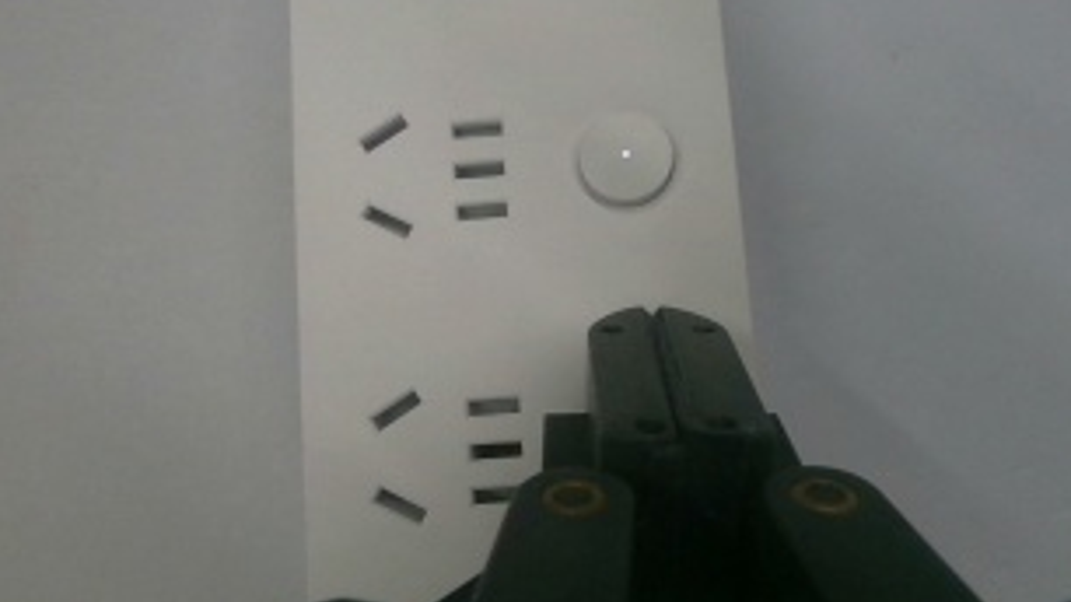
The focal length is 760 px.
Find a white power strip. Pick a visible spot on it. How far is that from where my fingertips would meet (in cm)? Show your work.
Where the fingertips would meet: at (626, 369), depth: about 11.2 cm
White power strip: at (519, 166), depth: about 11.3 cm
Ahead = object depth - fingertip depth = 11.3 - 11.2 = 0.1 cm
Right of the fingertips: about -1.6 cm
Down from the fingertips: about -3.0 cm
Distance = sqrt(ahead^2 + right^2 + down^2) = sqrt(0.1^2 + (-1.6)^2 + (-3.0)^2) = 3.4 cm
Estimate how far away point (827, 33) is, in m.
0.15
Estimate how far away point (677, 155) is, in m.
0.11
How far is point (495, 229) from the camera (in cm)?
11.2
